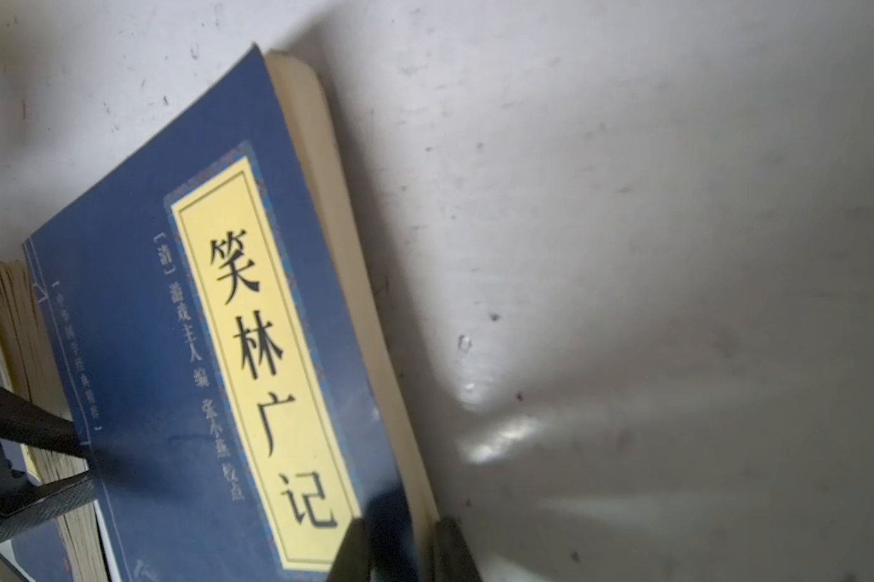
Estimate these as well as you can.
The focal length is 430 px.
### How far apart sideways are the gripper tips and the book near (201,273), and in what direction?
Estimate: 4.8 centimetres left.

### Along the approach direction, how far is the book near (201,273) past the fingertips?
Around 3.5 centimetres forward.

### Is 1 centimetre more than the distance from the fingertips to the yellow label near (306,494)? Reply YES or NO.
NO

